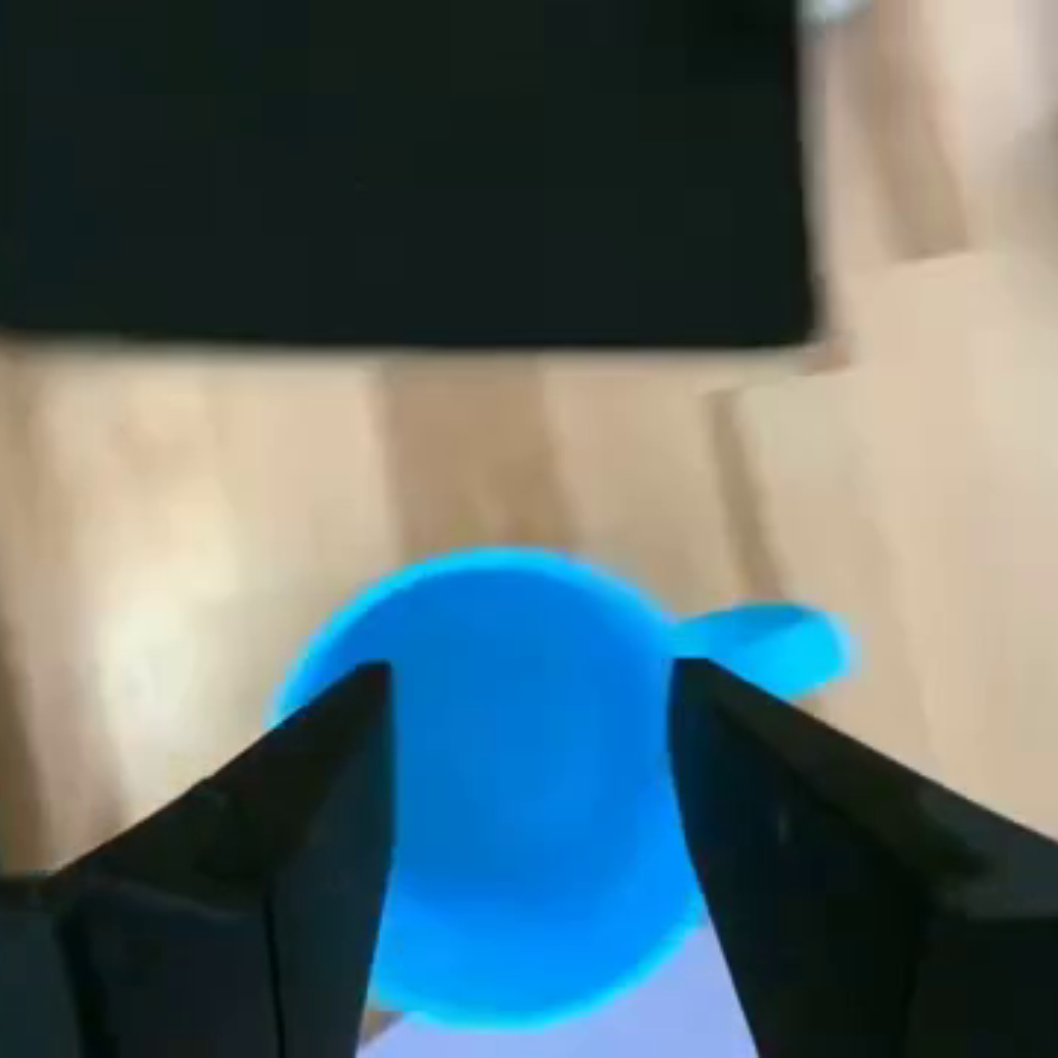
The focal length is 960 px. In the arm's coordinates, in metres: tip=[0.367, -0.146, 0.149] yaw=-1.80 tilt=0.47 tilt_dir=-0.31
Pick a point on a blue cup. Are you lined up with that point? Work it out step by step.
Blue cup: pixel (545, 906)
Spot straight below the gripper: (474, 673)
Gap right in the image ~ 0.009 m
Gap up in the image ~ -0.042 m
Image right, in the arm's axes = (cos(yaw), sin(yaw)) = (cos(-1.80), sin(-1.80)) = (-0.227, -0.974)
Image up, in the arm's axes = (-sin(yaw), cos(yaw)) = (0.974, -0.227)
Move = gap right * image right + gap up * image up = 0.009 * (-0.227, -0.974) + (-0.042) * (0.974, -0.227) = (-0.043, 0.001) m
Target = tip + move = (0.367, -0.146) + (-0.043, 0.001) = (0.324, -0.145) m
Distance to move = sqrt((-0.043)**2 + 0.001**2) = 0.043 m
Lined up (within 0.02 m)? 0.043 >= 0.02, so no
